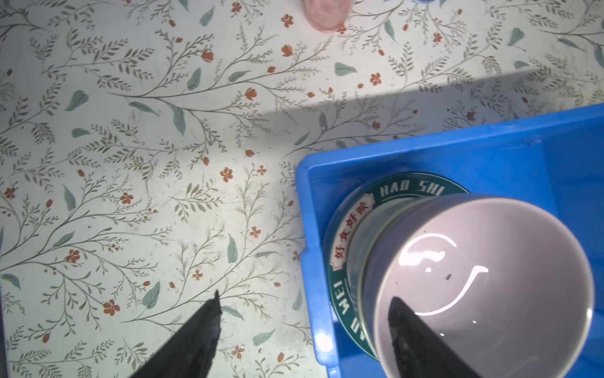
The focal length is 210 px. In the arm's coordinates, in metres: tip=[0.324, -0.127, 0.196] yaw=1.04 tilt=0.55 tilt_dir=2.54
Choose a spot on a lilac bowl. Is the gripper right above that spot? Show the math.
Lilac bowl: at (457, 268)
Spot straight below the gripper: (294, 243)
Offset right in the image ≈ 0.151 m
Offset up in the image ≈ -0.010 m
Image right, in the arm's axes = (cos(yaw), sin(yaw)) = (cos(1.04), sin(1.04)) = (0.506, 0.862)
Image up, in the arm's axes = (-sin(yaw), cos(yaw)) = (-0.862, 0.506)
Move = offset right × image right + offset up × image up = 0.151 × (0.506, 0.862) + (-0.010) × (-0.862, 0.506) = (0.085, 0.125) m
New position = tip + move = (0.324, -0.127) + (0.085, 0.125) = (0.409, -0.002) m
Length of the move = √(0.085² + 0.125²) = 0.151 m
Lined up (within 0.02 m)? 0.151 ≥ 0.02, so no
